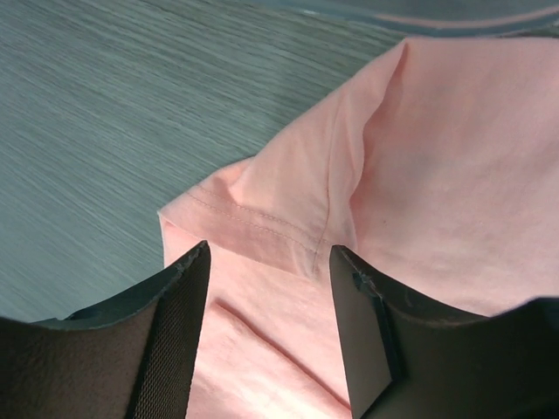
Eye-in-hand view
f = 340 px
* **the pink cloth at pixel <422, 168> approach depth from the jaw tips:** 0.9 inches
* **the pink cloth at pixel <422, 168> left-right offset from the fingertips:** 2.5 inches to the right
